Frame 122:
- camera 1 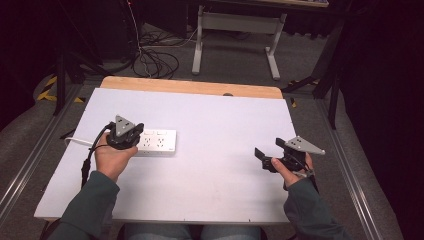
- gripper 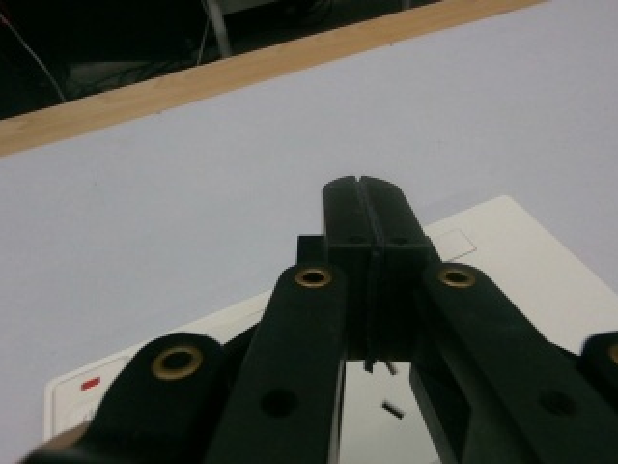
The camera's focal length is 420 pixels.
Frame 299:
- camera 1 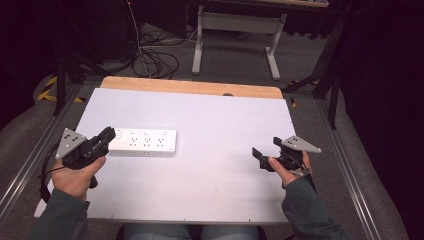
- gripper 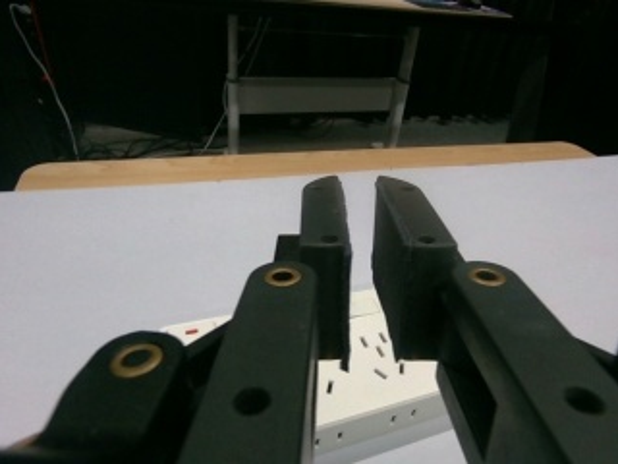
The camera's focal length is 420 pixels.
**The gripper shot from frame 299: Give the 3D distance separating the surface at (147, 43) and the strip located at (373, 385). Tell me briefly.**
Straight line: 177.1 centimetres.

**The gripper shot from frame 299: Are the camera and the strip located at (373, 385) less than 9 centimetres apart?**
No.

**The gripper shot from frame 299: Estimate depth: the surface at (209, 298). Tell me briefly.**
Maybe 30.1 centimetres.

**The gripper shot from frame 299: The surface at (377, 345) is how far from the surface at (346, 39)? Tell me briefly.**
About 205.2 centimetres apart.

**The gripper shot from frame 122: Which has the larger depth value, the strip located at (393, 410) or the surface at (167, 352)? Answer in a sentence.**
The strip located at (393, 410) is the more distant one.

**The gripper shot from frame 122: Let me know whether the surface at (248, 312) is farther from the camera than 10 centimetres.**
Yes.

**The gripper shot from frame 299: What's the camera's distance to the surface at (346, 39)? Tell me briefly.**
202.8 centimetres, roughly.

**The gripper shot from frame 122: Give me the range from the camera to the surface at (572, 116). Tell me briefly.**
27.2 centimetres.

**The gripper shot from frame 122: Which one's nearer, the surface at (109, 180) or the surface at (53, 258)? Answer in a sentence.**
That's the surface at (53, 258).

